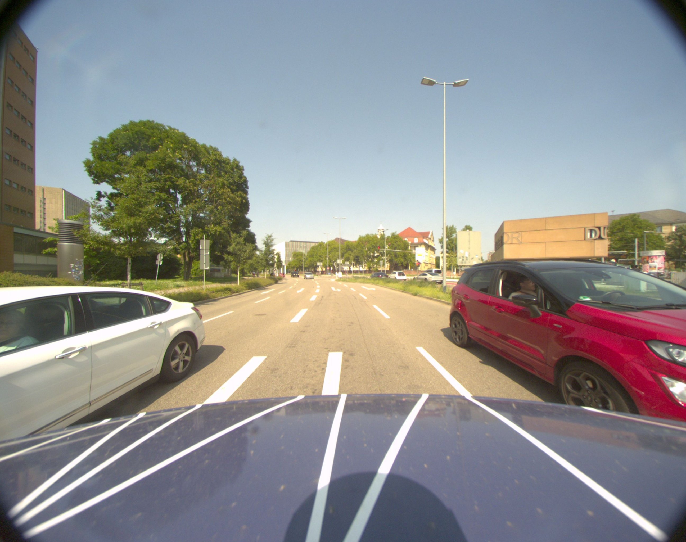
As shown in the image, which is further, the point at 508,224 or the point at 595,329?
the point at 508,224

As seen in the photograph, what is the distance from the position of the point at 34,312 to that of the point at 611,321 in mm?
5297

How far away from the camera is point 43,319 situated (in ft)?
7.12

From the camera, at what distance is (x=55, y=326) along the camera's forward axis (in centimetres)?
221

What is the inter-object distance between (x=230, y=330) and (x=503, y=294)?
22.9ft

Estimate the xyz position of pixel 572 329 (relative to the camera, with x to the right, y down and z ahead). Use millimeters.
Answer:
(2222, 545, 2343)

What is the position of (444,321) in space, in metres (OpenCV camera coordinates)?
(3.15, 1.51, 7.59)

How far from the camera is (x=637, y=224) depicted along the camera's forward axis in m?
77.1

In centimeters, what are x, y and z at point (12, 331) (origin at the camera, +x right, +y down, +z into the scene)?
(-268, 46, 194)

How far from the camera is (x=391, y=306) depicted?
11007mm

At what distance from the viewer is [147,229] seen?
1004 centimetres

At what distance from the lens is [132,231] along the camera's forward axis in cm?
921

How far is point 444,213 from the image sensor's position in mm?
13435

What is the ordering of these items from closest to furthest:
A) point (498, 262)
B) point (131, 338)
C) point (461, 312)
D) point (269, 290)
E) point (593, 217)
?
point (131, 338)
point (461, 312)
point (269, 290)
point (593, 217)
point (498, 262)

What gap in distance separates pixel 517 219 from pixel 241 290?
3157 centimetres

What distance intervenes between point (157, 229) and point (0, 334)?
33.7ft

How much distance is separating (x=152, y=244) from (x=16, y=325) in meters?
10.8

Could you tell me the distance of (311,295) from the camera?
17.4m

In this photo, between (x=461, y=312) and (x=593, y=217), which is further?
(x=593, y=217)

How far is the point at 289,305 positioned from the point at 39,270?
80.0 ft

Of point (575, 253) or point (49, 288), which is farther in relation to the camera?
point (575, 253)

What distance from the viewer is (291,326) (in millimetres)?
7550

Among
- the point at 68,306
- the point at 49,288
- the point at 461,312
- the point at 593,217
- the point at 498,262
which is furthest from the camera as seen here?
the point at 498,262
